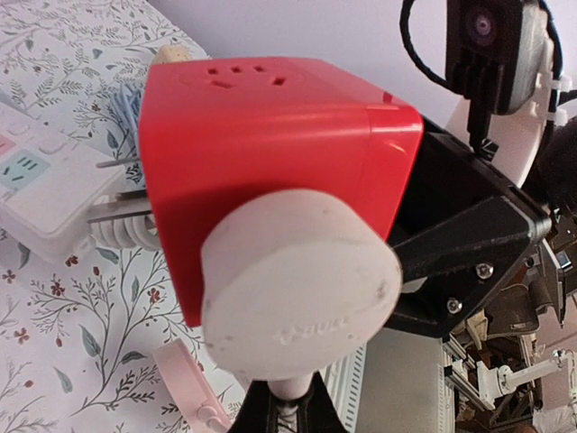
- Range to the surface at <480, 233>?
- approximately 8.2 centimetres
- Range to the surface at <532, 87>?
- approximately 8.2 centimetres
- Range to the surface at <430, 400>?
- approximately 57.1 centimetres
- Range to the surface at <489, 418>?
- approximately 200.1 centimetres
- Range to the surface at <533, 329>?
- approximately 138.8 centimetres
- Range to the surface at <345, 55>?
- approximately 62.7 centimetres
